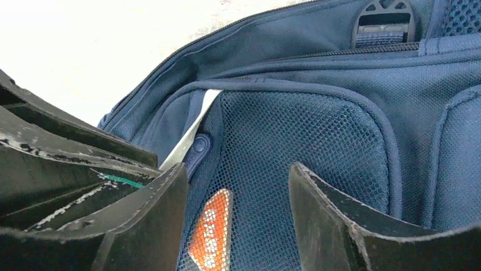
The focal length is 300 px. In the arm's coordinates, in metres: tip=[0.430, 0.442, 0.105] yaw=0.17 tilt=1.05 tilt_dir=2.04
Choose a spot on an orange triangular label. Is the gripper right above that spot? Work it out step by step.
Orange triangular label: at (209, 251)
Where the gripper would land: (252, 167)
Offset right in the image ≈ -0.027 m
Offset up in the image ≈ -0.047 m
Image right, in the arm's axes = (cos(yaw), sin(yaw)) = (cos(0.17), sin(0.17)) = (0.986, 0.169)
Image up, in the arm's axes = (-sin(yaw), cos(yaw)) = (-0.169, 0.986)
Move = offset right * image right + offset up * image up = -0.027 * (0.986, 0.169) + (-0.047) * (-0.169, 0.986) = (-0.019, -0.051) m
Goal = tip + move = (0.430, 0.442) + (-0.019, -0.051) = (0.411, 0.391) m
Length of the move = sqrt((-0.019)^2 + (-0.051)^2) = 0.054 m
Lined up (within 0.02 m)? 0.054 >= 0.02, so no
